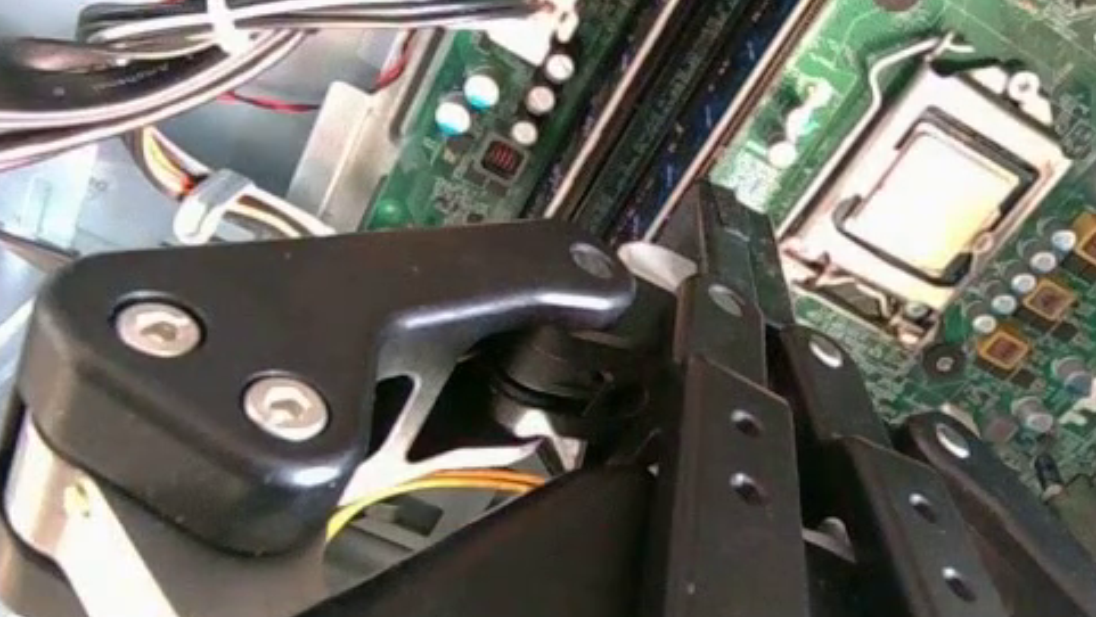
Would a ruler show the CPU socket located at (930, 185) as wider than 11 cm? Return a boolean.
False
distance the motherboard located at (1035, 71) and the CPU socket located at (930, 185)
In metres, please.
0.035 m
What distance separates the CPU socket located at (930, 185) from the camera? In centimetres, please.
21.8 cm
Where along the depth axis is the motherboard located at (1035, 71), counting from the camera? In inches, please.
8.2 in
